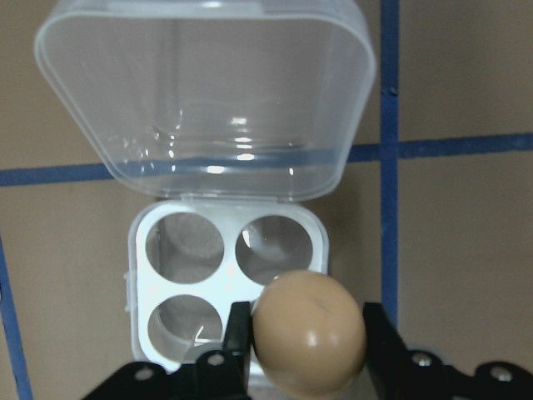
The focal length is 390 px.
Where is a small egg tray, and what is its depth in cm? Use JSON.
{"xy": [204, 254], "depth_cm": 23.0}
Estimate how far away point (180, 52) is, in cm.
21.1
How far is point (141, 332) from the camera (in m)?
0.209
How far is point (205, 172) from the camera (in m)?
0.218
